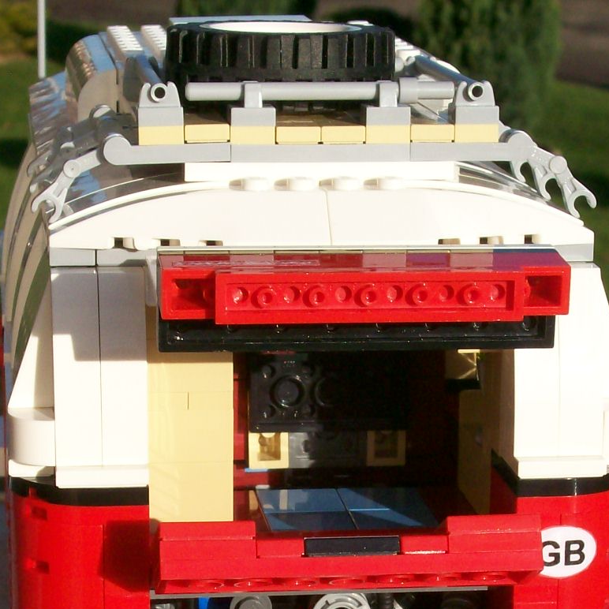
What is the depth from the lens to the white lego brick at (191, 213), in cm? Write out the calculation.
Edges: (63, 218), (329, 218)
True span across the line of sight ≈ 4.7 cm
Apparent span = 329 - 63 = 266 px
Focal length ≈ 2550 px
Depth = focal length × true span / apparent span = 2550 × 4.7 / 266 = 45.1 cm
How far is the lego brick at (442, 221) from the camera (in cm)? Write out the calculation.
Edges: (328, 221), (592, 232)
True span across the line of sight ≈ 4.7 cm
Apparent span = √((592 - 328)² + (232 - 221)²) = 264 px
Depth = focal length × true span / apparent span = 2550 × 4.7 / 264 = 45.4 cm
